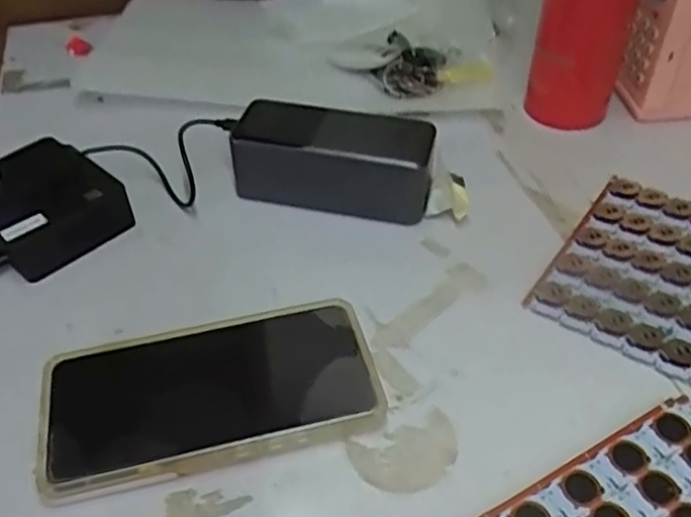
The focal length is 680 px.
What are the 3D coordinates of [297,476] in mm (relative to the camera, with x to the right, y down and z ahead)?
(-23, 104, 326)

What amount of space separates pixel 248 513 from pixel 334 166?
216 millimetres

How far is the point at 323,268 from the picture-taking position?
1.579ft

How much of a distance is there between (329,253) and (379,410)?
6.27 inches

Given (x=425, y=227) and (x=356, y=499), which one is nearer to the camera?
(x=356, y=499)

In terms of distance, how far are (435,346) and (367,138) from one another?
0.155 meters

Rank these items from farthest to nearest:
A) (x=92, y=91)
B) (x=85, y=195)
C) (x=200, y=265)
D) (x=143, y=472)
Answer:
(x=92, y=91)
(x=200, y=265)
(x=85, y=195)
(x=143, y=472)

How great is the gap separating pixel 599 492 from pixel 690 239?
8.00 inches

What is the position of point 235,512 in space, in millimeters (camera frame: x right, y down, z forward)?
(-50, 116, 310)

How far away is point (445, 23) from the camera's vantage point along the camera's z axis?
668 mm

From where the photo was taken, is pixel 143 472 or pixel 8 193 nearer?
pixel 143 472

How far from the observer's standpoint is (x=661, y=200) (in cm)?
46.6

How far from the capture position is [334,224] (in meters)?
0.463

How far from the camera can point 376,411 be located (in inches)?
13.33

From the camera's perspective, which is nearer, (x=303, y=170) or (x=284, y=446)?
(x=284, y=446)

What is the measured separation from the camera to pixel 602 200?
1.545ft

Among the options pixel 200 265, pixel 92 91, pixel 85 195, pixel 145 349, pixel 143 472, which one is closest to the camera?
pixel 143 472

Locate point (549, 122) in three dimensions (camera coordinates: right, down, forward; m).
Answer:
(0.161, -0.108, 0.539)

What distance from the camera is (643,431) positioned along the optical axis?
0.334 m

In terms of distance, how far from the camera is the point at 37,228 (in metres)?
0.413

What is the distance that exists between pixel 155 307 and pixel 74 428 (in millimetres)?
154

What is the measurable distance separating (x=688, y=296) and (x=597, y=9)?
21.2 centimetres

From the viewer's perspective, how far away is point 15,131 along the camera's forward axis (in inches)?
26.56
